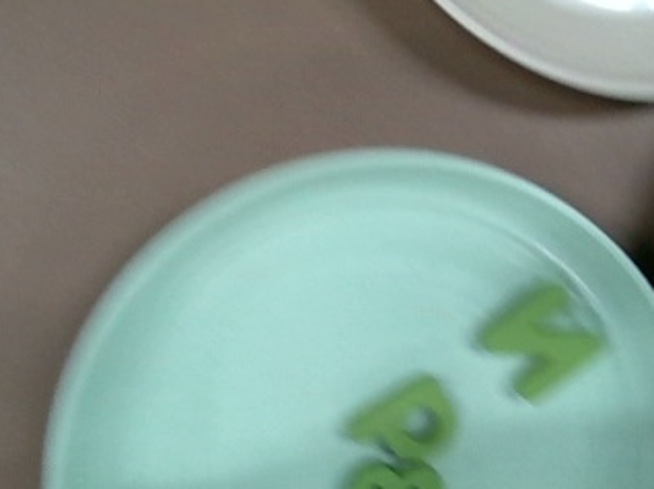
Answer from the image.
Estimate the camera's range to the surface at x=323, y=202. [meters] 0.241 m.
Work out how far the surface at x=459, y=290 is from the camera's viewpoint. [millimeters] 255 mm.
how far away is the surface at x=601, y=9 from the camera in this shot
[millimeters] 254 mm.
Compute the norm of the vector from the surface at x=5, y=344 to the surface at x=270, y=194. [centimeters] 9.6 cm.
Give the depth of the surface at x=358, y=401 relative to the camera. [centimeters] 25.6 cm.
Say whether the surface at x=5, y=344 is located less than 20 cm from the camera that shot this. Nope.
